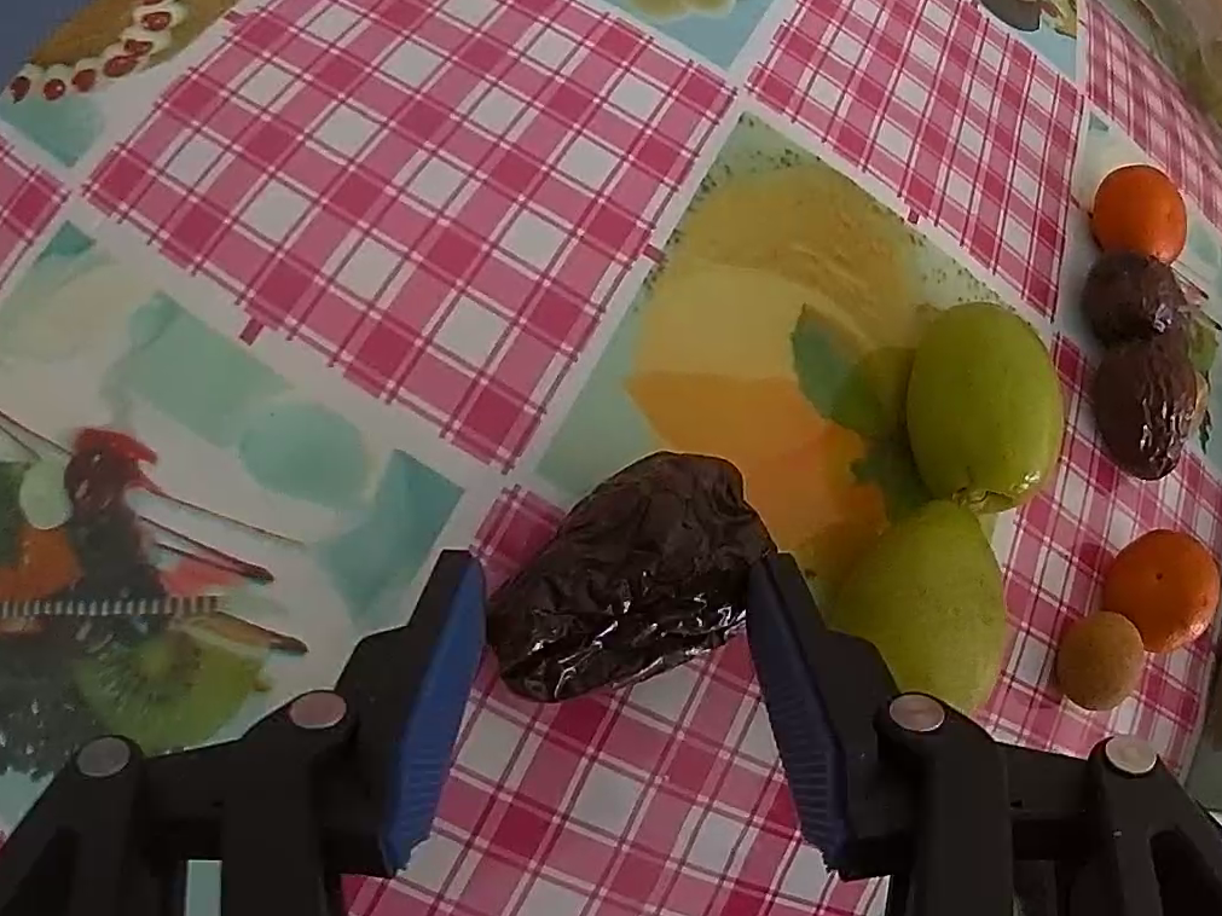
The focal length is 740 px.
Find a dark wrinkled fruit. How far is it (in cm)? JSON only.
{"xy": [632, 577], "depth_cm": 12.2}
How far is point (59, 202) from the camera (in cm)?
13.8
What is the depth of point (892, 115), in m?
0.216
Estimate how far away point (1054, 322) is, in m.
0.209
